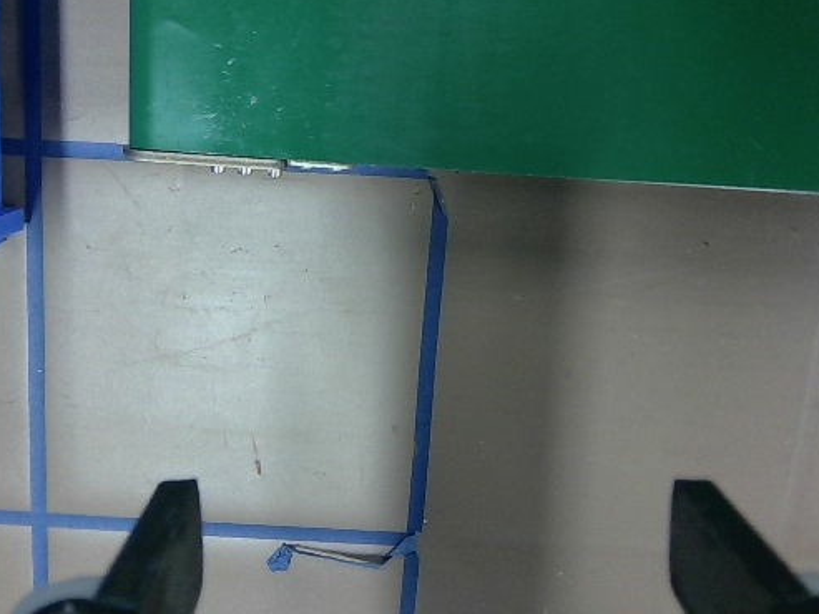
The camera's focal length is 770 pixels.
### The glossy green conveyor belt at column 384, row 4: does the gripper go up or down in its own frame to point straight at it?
Up

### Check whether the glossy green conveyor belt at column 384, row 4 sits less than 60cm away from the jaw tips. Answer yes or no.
Yes

